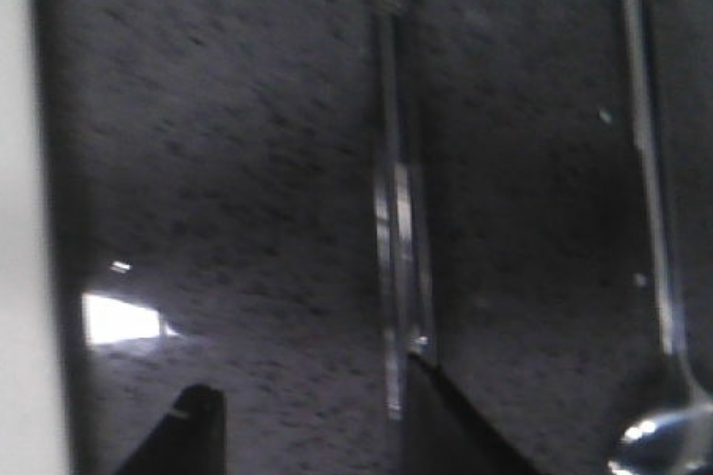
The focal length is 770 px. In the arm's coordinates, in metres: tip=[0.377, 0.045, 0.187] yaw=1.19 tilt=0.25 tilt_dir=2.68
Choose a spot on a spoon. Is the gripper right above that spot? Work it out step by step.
Spoon: pixel (675, 463)
Spot straight below the gripper: (315, 327)
Gap right in the image ~ 0.091 m
Gap up in the image ~ -0.039 m
Image right, in the arm's axes = (cos(yaw), sin(yaw)) = (cos(1.19), sin(1.19)) = (0.372, 0.928)
Image up, in the arm's axes = (-sin(yaw), cos(yaw)) = (-0.928, 0.372)
Move = gap right * image right + gap up * image up = 0.091 * (0.372, 0.928) + (-0.039) * (-0.928, 0.372) = (0.070, 0.070) m
New position = tip + move = (0.377, 0.045) + (0.070, 0.070) = (0.447, 0.115) m
Distance to move = sqrt(0.070**2 + 0.070**2) = 0.099 m
Lined up (within 0.02 m)? 0.099 >= 0.02, so no
